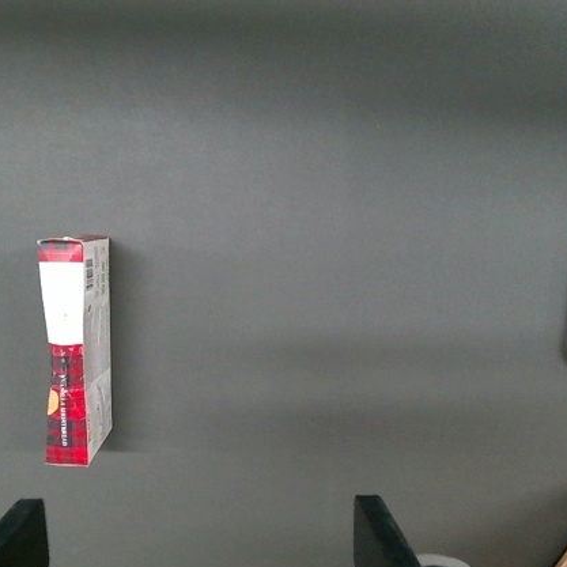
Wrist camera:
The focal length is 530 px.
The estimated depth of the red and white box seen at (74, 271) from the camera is 17.1 inches.
